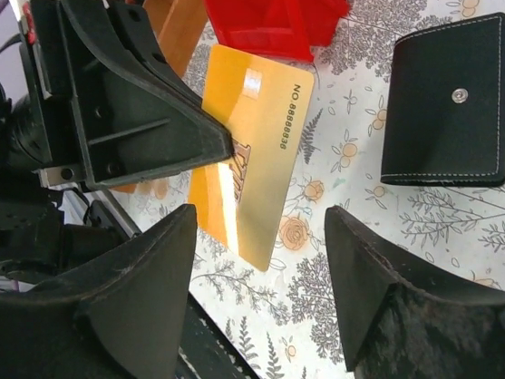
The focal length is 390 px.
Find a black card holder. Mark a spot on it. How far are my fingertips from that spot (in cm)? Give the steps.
Where the fingertips would meet: pixel (260, 215), depth ≈ 14.9 cm
Black card holder: pixel (445, 98), depth ≈ 24.7 cm
Ahead = object depth - fingertip depth = 24.7 - 14.9 = 9.8 cm
Right of the fingertips ≈ 11.7 cm
Down from the fingertips ≈ -6.2 cm
Distance = √(ahead² + right² + down²) = √(9.8² + 11.7² + (-6.2)²) = 16.5 cm
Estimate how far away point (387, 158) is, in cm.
26.6
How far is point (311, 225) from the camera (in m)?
0.32
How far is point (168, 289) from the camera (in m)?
0.10
